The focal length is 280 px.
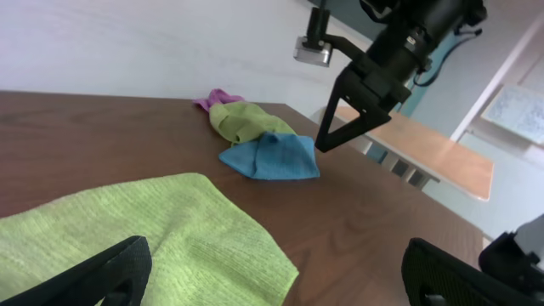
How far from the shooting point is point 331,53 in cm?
30.0

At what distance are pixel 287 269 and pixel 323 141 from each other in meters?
0.167

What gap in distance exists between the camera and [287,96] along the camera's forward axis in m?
1.127

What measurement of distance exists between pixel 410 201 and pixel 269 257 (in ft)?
1.882

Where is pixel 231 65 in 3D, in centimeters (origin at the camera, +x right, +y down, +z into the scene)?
(-12.8, -26.5, 83.1)

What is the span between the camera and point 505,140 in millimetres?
2053

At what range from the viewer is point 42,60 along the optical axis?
19.49 inches

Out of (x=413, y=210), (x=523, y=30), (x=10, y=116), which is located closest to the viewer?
(x=10, y=116)

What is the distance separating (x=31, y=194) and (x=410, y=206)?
78.4cm

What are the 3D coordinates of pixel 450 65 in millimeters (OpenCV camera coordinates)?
(1356, -677, 2107)

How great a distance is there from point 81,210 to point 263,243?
0.230 metres

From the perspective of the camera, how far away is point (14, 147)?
1.229ft

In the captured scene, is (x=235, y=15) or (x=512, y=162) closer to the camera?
(x=235, y=15)

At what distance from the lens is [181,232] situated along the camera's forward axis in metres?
0.356

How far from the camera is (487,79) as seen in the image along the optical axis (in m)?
1.980

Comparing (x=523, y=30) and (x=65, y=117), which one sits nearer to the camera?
(x=65, y=117)

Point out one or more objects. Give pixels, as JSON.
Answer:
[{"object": "cloth", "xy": [153, 238]}]

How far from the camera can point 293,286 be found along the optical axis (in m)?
0.362
